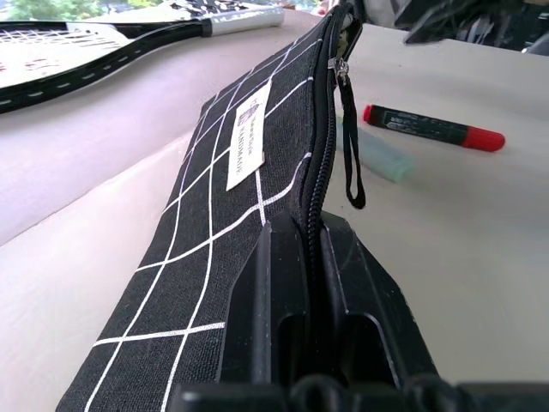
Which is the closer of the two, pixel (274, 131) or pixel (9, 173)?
pixel (274, 131)
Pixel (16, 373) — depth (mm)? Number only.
135
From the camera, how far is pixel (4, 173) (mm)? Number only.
226
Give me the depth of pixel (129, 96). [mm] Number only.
324
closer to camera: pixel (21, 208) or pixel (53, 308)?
pixel (53, 308)
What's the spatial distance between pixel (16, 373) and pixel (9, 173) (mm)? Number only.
149
